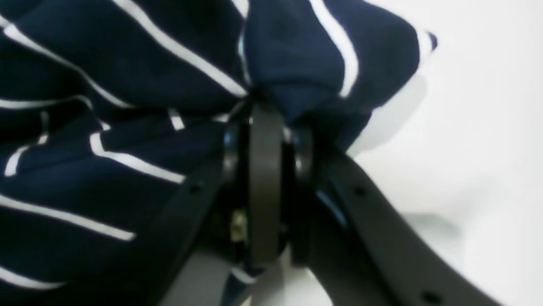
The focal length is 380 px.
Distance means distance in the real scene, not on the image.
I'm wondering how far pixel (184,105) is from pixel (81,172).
~42 mm
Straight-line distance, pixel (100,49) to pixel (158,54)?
About 20 mm.
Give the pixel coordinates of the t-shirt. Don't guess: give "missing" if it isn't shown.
(42,120)
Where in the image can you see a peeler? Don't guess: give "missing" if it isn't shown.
missing
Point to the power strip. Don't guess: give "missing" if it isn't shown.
missing
